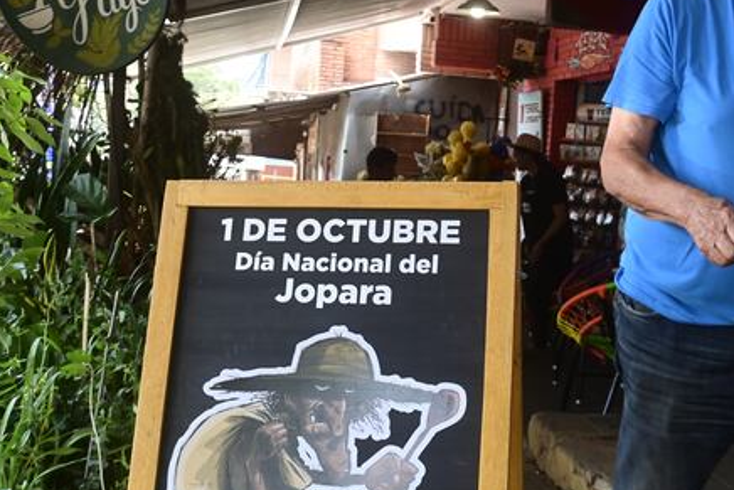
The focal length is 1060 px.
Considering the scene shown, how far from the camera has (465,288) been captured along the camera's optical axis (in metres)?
2.13

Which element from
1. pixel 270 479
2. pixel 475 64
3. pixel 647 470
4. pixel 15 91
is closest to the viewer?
pixel 270 479

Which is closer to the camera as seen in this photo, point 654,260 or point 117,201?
point 654,260

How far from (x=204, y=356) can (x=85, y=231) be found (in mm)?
2757

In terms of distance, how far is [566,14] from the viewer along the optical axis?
300 inches

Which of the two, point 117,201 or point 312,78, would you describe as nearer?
point 117,201

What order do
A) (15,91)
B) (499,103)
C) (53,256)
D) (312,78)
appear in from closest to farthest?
1. (15,91)
2. (53,256)
3. (499,103)
4. (312,78)

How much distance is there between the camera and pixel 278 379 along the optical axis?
7.08 ft

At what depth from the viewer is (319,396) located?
6.99 feet

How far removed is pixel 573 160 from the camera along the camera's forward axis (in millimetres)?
12613

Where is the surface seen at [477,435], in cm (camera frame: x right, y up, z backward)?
(21, -37, -203)

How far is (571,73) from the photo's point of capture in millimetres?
13757

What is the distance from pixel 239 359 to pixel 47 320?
1553mm

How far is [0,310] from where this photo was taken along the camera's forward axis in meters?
3.51

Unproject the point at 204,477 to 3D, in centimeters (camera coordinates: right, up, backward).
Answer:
(-32, -46, -212)

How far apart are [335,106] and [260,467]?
63.5ft

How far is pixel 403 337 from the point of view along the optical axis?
2.13 m

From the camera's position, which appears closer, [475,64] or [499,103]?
[475,64]

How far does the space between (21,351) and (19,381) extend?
104 mm

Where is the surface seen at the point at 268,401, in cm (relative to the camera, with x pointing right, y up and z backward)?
(-20, -32, -214)

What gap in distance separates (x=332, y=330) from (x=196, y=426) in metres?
0.33

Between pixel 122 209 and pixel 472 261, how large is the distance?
2965mm

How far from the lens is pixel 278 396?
2147 millimetres
